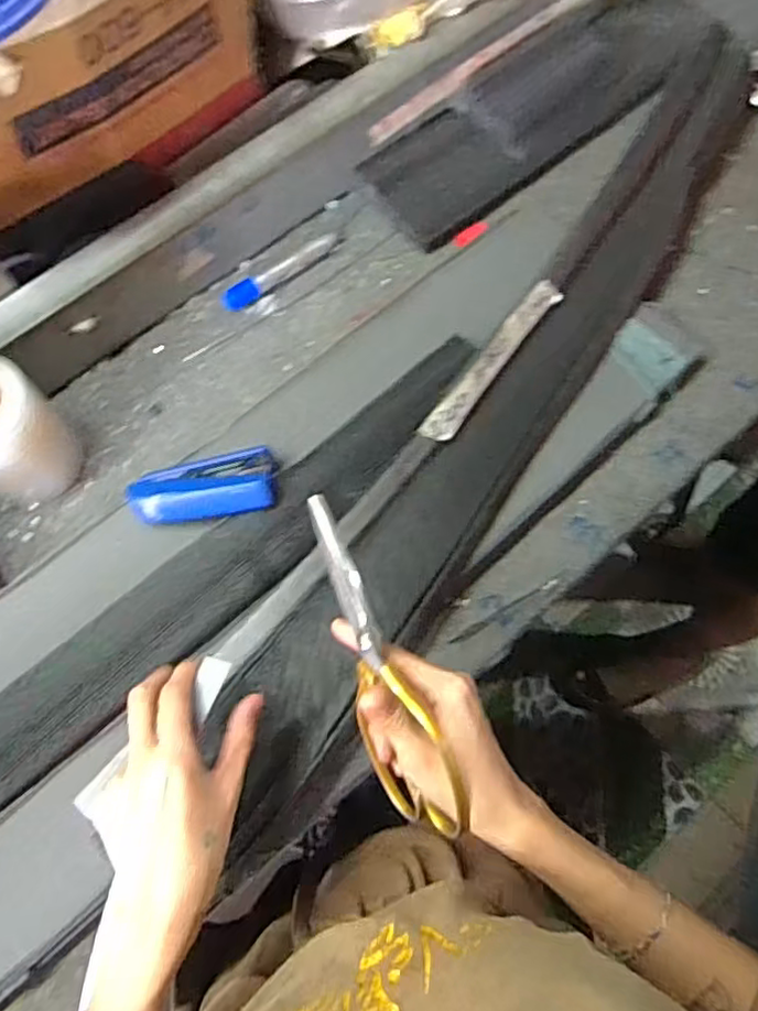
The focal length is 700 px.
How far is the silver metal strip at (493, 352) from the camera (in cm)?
54.2
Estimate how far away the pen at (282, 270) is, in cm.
64.6
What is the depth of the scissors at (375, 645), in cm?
39.9
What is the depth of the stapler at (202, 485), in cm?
53.0
